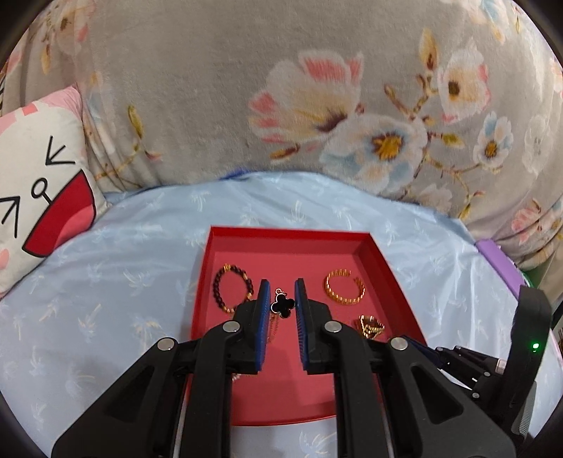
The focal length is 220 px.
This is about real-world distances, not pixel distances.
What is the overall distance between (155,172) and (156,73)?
203mm

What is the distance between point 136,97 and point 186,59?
0.117m

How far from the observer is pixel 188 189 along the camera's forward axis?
385 mm

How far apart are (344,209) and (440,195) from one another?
0.294 metres

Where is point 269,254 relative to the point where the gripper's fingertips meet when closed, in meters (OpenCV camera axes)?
(-0.018, 0.004, 0.192)

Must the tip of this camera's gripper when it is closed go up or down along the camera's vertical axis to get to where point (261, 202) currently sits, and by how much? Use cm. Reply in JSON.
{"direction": "up", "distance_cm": 8.0}

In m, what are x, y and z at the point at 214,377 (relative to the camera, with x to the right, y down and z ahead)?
(-0.020, 0.043, 0.050)

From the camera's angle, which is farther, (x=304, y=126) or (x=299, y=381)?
(x=304, y=126)

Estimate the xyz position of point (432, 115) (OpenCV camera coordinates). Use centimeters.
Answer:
(28.3, -21.3, 29.2)

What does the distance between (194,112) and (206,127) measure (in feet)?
0.112

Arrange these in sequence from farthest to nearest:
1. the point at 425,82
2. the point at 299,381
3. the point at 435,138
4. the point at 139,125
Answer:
1. the point at 435,138
2. the point at 139,125
3. the point at 425,82
4. the point at 299,381

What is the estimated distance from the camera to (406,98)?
27.8 centimetres

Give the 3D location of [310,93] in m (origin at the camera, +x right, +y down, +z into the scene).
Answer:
(0.046, -0.212, 0.292)

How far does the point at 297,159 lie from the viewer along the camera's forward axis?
0.390 meters

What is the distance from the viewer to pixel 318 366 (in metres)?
0.064

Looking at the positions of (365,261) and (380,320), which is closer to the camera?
(380,320)

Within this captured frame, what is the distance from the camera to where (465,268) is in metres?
0.349

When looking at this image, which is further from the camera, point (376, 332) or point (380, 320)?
point (380, 320)

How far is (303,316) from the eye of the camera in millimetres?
86

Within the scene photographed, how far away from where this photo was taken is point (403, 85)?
0.261m

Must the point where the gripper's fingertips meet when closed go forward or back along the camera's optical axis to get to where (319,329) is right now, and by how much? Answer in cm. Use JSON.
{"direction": "back", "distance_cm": 5.3}

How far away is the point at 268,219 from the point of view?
355 millimetres

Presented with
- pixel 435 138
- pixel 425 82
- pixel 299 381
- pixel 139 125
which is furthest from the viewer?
pixel 435 138

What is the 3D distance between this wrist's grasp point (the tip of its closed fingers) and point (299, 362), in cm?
13.1

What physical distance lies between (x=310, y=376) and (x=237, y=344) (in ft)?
0.558

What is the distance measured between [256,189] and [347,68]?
26.3 centimetres

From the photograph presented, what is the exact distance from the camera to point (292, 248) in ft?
1.062
